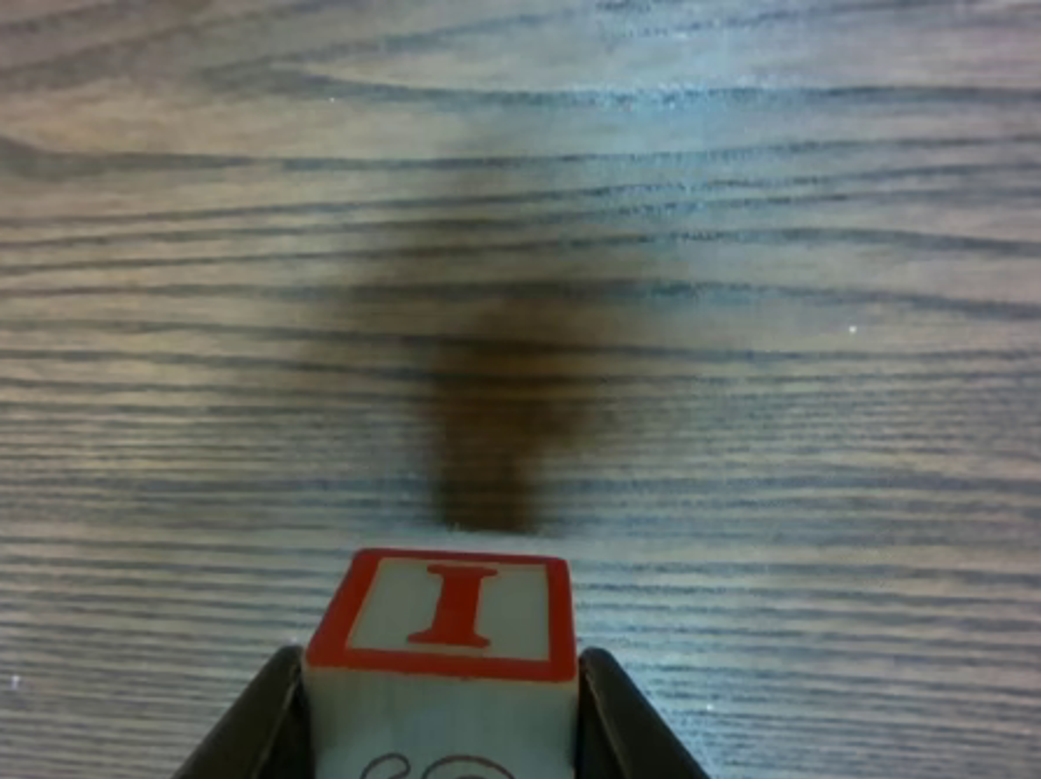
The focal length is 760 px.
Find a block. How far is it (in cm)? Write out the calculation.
Position in the image: (442, 644)
Edges: (306, 693), (575, 693)
Apparent size = 575 - 306 = 269 px
Real size ~ 2.9 cm
Depth = focal length * real size / apparent size = 760 * 2.9 / 269 = 8.2 cm
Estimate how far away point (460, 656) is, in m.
0.083
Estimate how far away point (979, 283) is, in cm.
12.0
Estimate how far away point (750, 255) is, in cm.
12.4
